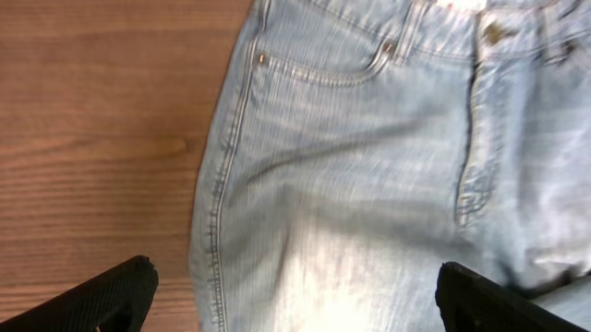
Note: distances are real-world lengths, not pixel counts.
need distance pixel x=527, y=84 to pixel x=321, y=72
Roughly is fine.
Approximately 20 cm.
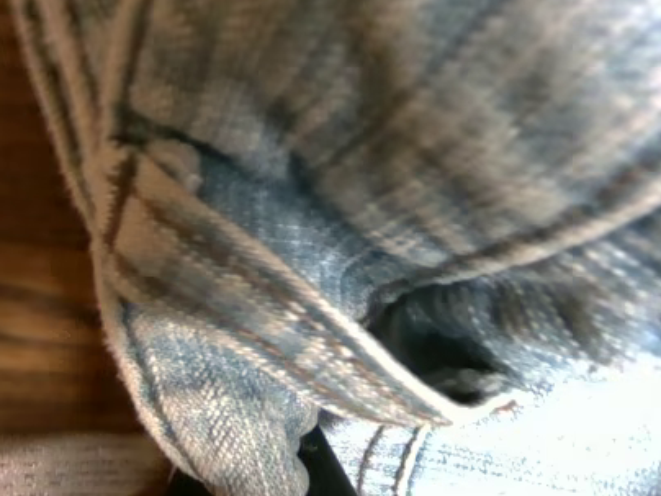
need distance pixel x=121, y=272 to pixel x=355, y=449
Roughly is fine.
Approximately 6 cm.
